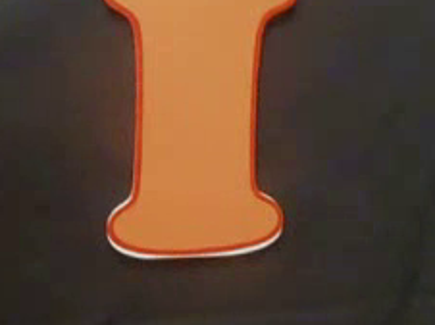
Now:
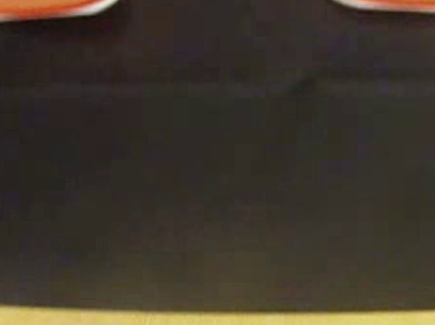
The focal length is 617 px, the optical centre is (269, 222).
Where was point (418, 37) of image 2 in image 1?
[203, 278]
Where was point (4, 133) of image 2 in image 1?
out of view
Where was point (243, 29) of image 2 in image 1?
[46, 277]
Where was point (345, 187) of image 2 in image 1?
out of view
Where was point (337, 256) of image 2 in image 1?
out of view
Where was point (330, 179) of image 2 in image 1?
out of view
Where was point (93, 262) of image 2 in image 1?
out of view
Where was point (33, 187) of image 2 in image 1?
out of view
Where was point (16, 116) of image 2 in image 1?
out of view
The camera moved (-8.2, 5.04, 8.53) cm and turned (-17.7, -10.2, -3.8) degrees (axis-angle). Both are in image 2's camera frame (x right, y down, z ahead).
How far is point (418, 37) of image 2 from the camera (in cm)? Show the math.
Match in image 1: (203, 278)
Lens distortion: too large to triangulate
Depth by eye ≈ 47.5 cm
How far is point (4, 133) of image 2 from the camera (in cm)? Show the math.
Match in image 1: out of view, so can't triangulate
Depth by eye ≈ 52.6 cm
